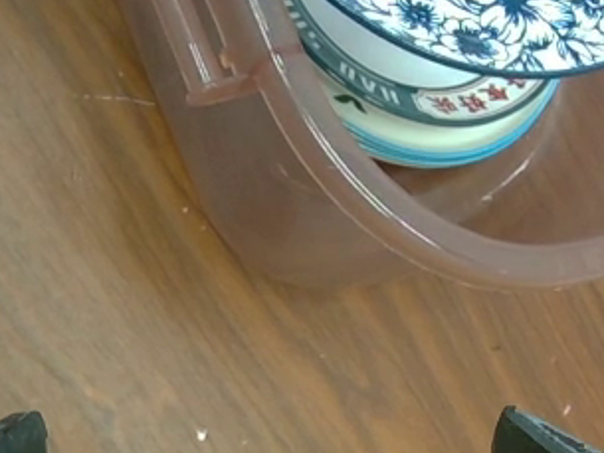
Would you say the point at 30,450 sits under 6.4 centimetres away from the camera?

no

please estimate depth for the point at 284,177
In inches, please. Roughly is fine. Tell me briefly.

The distance between the lens and the point at 284,177 is 10 inches.

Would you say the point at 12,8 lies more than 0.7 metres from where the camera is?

no

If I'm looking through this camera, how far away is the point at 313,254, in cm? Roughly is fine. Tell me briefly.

The camera is separated from the point at 313,254 by 32 centimetres.

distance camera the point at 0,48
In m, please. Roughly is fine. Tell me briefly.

The point at 0,48 has a depth from the camera of 0.35 metres.

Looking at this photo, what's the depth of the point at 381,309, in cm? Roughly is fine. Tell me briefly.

The point at 381,309 lies at roughly 40 centimetres from the camera.

